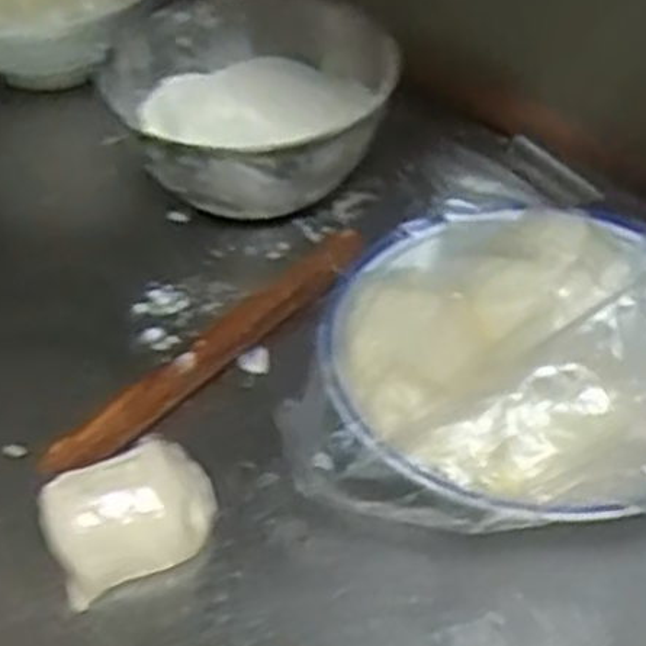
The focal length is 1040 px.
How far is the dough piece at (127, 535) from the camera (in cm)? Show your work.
Opposite edges: (50, 551), (211, 480)
True span ≈ 9.7 cm
Span in the image = √((211 - 50)² + (551 - 480)²) = 176 px
Depth = focal length × true span / span in the image = 1040 × 9.7 / 176 = 57.3 cm
